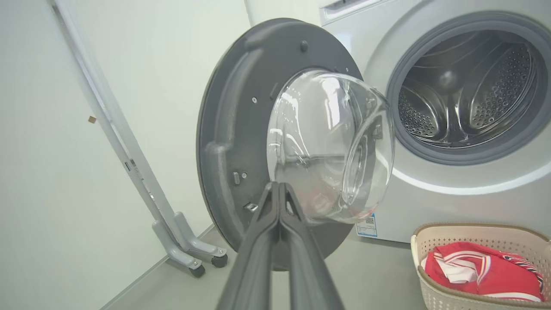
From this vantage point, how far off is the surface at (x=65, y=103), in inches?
24.1 in or so.
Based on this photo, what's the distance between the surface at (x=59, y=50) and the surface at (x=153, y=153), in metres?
Close to 0.405 m.
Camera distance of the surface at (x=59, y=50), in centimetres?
58.1 cm.
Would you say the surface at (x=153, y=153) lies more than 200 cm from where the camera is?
no
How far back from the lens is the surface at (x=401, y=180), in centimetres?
61.6 cm from the camera.
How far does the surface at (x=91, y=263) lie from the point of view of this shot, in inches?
27.6 in.
